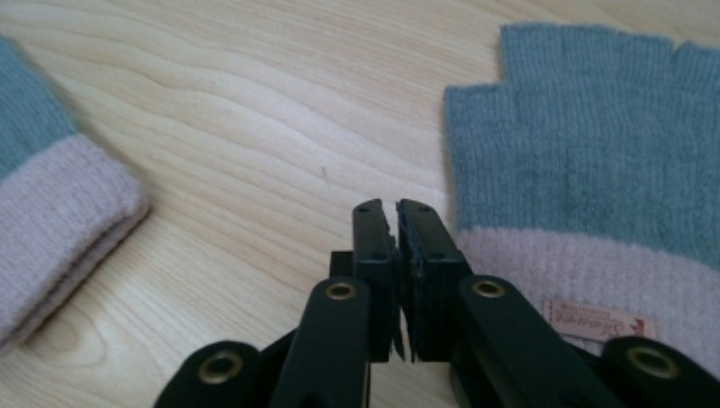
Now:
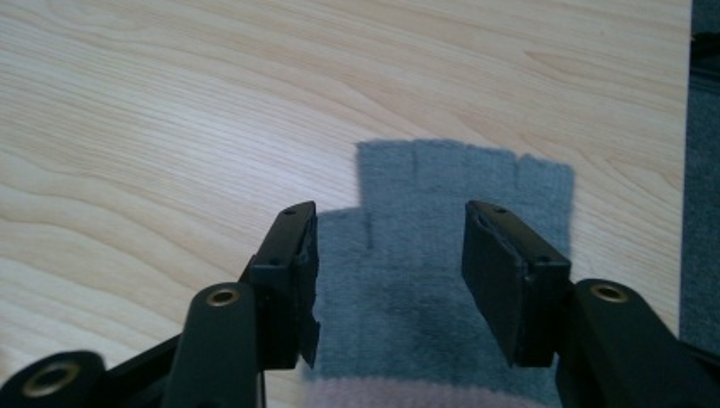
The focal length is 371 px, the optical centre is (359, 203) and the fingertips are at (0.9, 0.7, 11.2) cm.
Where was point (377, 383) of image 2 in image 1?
[536, 233]
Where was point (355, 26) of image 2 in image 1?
out of view
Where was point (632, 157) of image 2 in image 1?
out of view
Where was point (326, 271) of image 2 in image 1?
[475, 139]
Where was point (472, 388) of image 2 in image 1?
[634, 245]
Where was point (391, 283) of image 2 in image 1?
[543, 151]
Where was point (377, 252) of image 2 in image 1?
[527, 125]
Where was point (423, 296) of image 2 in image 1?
[580, 162]
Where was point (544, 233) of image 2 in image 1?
[705, 118]
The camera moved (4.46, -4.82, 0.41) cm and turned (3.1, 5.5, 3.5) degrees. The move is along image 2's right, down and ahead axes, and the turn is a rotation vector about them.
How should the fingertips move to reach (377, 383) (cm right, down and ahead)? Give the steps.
Match in image 1: (536, 233)
Lens distortion: small
With the camera's turn undone = (536, 233) rotated by (-3.1, -5.5, -3.5) degrees = (497, 242)
Shift in y = 242 − 383 = -141 px
Pixels from centre = 242 − 203 = 39 px
Depth = (focal length × move down − pixels from centre × move ahead) ÷ shift = (371 × (-4.82) − 39 × 0.41) ÷ (-141) = (-1788.22 − 15.99) ÷ (-141) = -1804.21 ÷ (-141) = 12.8 cm
Right of the camera = (x − centre x) × depth ÷ focal length = (377 − 359) × 12.8 ÷ 371 = 0.6 cm
Down from the camera = (y − centre y) × depth ÷ focal length = (383 − 203) × 12.8 ÷ 371 = 6.2 cm
Offset = (right, down, depth) − fingertips = (0.6, 6.2, 12.8) − (0.9, 0.7, 11.2) = (-0.3, 5.5, 1.6) cm
Would the fingertips close on that exact spot? no
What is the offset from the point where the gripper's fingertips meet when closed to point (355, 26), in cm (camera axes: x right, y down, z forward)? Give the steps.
Match in image 1: out of view, so can't triangulate
Depth ≈ 21.3 cm
Right of the camera = (x − centre x) × depth ÷ focal length = (355 − 359) × 21.3 ÷ 371 = -0.2 cm
Down from the camera = (y − centre y) × depth ÷ focal length = (26 − 203) × 21.3 ÷ 371 = -10.2 cm
Offset = (right, down, depth) − fingertips = (-0.2, -10.2, 21.3) − (0.9, 0.7, 11.2) = (-1.1, -10.9, 10.1) cm
Would the fingertips close on that exact spot? no
